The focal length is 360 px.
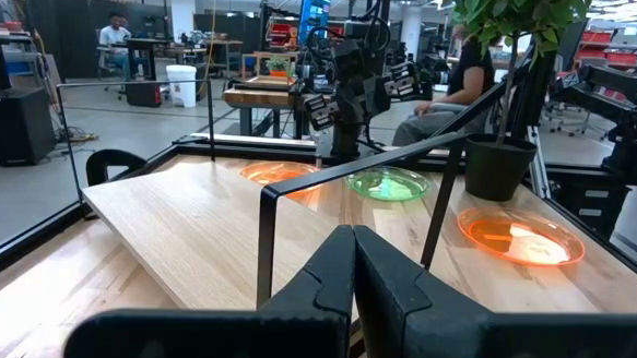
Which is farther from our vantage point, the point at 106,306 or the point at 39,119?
the point at 39,119

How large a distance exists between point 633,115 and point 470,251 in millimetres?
543

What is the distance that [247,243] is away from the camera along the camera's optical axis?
1.211 ft

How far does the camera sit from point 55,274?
0.38m

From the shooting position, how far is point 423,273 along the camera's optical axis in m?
0.07

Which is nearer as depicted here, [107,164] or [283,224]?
[283,224]

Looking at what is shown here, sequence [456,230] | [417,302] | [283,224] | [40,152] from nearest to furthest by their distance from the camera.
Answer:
1. [417,302]
2. [283,224]
3. [456,230]
4. [40,152]

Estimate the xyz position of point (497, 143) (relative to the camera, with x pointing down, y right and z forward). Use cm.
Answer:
(-6.5, 33.0, 64.2)

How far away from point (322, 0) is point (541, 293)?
3.08 m

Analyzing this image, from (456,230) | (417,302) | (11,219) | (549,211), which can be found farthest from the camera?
(11,219)

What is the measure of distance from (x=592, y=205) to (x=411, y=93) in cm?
49.8

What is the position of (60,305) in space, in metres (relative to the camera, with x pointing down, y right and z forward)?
(0.120, -0.244, 0.335)

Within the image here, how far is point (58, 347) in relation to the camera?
0.29m

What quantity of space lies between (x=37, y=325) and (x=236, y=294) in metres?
0.18

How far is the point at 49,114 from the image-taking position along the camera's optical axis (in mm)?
3281

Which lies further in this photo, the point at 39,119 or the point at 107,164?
the point at 39,119

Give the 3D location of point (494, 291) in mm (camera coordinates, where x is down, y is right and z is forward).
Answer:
(125, 195, 385)

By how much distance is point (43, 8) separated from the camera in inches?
173.56

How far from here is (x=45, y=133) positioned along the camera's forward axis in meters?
3.16

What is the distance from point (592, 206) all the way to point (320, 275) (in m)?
0.88

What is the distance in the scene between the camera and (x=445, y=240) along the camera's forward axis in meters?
0.48

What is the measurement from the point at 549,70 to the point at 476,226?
1.235ft

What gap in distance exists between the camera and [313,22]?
2937 mm
